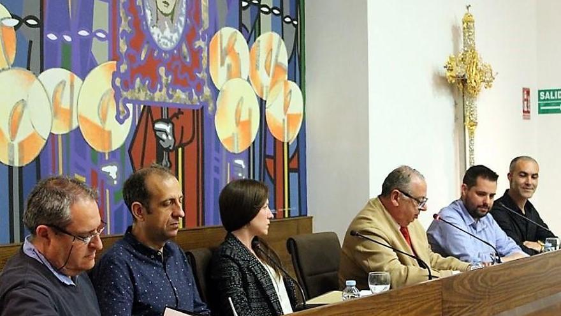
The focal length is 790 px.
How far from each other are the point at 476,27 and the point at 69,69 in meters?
3.75

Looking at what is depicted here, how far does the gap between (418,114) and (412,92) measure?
0.17 metres

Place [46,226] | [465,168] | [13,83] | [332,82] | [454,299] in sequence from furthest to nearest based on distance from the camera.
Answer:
[465,168] → [332,82] → [13,83] → [454,299] → [46,226]

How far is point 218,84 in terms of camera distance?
4430 millimetres

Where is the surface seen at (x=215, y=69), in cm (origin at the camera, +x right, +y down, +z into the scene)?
(-36, -49, 440)

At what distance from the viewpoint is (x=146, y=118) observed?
3980mm

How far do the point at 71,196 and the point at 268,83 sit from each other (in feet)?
8.69

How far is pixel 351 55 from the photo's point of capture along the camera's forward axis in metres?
5.05

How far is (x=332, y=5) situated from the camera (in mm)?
5121

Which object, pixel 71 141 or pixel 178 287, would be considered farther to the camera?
pixel 71 141

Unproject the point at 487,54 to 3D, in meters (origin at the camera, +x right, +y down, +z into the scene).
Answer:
(1.70, -0.85, 6.48)

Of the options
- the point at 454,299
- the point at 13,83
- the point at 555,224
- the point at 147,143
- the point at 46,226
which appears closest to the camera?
the point at 46,226

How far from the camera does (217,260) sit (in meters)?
3.28

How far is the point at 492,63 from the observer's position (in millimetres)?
6570

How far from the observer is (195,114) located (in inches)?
168

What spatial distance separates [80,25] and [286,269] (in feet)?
6.54

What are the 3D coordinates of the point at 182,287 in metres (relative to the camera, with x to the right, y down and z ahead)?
(-0.37, 0.49, 3.01)

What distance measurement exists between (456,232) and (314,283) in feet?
3.38

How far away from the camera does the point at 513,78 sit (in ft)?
23.0

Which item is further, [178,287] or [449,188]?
[449,188]

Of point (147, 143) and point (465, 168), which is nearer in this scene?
point (147, 143)

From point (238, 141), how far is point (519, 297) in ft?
6.17

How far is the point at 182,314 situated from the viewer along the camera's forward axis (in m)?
2.07
